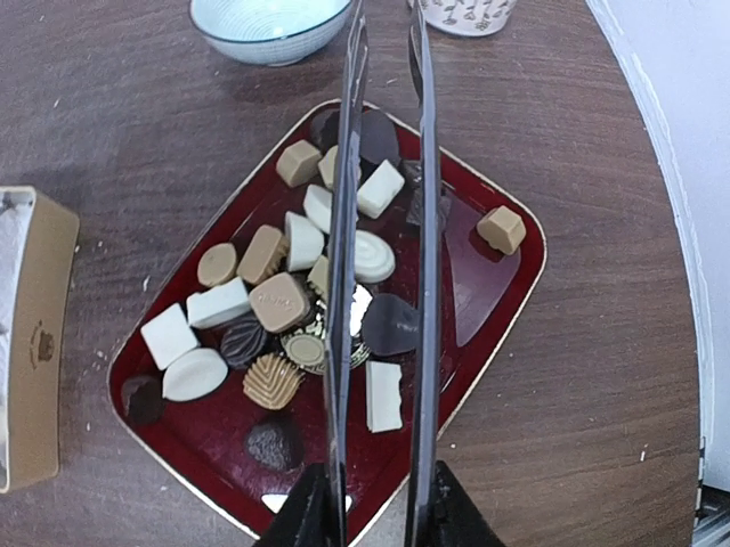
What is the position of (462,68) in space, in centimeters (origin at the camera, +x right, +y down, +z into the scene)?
(7.0, -15.3, 26.2)

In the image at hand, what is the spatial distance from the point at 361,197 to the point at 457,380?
0.367 ft

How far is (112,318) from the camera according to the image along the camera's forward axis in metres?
0.207

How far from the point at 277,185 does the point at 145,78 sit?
162 mm

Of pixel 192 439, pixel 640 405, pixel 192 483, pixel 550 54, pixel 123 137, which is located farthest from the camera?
pixel 550 54

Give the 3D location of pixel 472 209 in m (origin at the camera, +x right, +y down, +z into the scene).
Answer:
(0.063, -0.038, 0.231)

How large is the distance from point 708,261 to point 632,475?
0.188 meters

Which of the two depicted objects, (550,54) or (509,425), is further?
(550,54)

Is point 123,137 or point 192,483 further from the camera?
point 123,137

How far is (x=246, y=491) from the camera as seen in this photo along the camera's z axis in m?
0.187

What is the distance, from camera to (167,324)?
0.622ft

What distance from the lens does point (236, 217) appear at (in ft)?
0.700

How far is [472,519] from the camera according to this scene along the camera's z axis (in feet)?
0.206

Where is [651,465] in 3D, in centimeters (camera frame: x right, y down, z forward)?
(20.2, 14.1, 20.3)

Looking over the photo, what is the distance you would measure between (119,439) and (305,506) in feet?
0.643

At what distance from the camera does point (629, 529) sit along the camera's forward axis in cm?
19.1

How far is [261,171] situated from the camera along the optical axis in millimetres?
212

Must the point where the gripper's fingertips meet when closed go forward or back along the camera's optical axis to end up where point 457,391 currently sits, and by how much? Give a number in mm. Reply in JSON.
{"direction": "forward", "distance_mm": 104}

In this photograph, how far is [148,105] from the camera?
0.791ft

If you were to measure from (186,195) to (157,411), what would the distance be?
134mm

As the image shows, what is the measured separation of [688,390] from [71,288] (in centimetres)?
45.2

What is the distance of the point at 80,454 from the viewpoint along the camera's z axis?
0.185m

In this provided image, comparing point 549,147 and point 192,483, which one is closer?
point 192,483

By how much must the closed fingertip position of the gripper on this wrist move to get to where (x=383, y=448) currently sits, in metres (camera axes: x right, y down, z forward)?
(0.006, 0.044, 0.106)

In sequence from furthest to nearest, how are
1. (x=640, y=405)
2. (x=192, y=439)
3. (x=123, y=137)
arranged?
(x=123, y=137)
(x=640, y=405)
(x=192, y=439)

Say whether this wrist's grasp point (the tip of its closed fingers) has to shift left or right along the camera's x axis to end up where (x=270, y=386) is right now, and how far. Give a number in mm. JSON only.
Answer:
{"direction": "left", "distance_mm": 52}

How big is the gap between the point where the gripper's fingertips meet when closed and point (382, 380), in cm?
9.6
